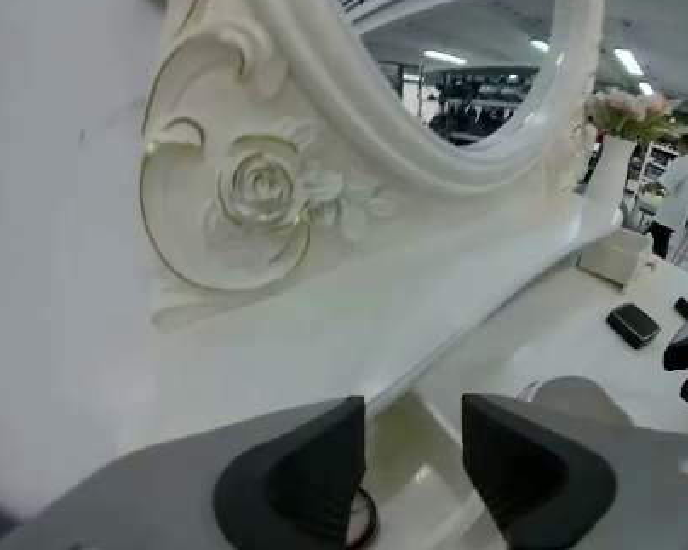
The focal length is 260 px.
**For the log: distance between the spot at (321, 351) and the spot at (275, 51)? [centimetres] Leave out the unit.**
20.0

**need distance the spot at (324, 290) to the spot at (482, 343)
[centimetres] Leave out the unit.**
19.3

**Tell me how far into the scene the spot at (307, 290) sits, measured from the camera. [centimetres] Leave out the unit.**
24.0

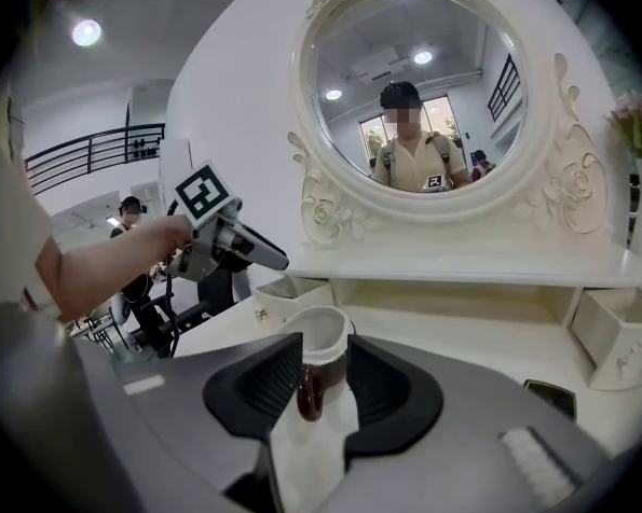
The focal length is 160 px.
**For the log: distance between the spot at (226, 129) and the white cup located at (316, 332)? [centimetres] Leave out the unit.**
94.7

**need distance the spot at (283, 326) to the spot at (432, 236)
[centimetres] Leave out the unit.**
28.6

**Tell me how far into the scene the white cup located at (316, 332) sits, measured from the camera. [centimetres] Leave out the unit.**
22.0

